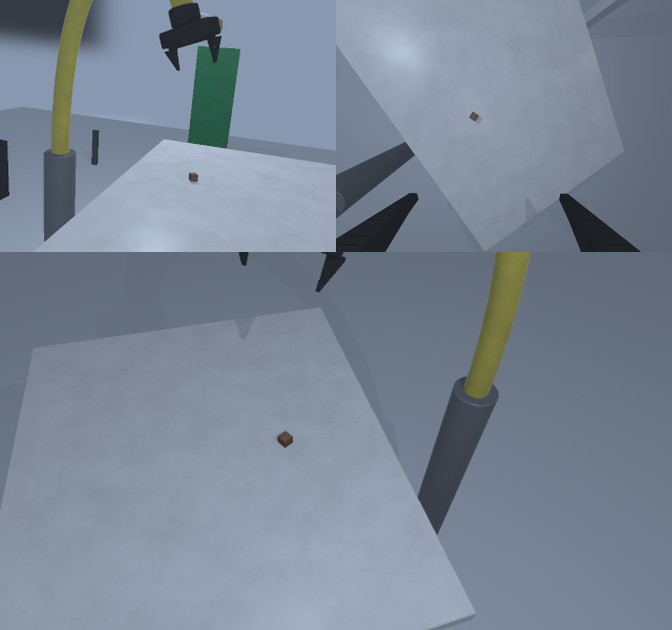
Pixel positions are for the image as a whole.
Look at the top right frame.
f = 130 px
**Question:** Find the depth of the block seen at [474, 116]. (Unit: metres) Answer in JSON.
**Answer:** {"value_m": 0.353}

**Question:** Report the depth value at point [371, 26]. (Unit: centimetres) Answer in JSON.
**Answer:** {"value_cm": 29.5}

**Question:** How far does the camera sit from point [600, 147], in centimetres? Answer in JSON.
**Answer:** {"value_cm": 50.1}

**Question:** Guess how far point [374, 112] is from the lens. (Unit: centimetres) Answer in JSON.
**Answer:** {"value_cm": 103.1}

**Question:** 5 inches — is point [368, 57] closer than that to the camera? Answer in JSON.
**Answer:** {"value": false}

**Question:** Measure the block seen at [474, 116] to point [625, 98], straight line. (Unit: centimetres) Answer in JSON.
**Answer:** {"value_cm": 210.5}

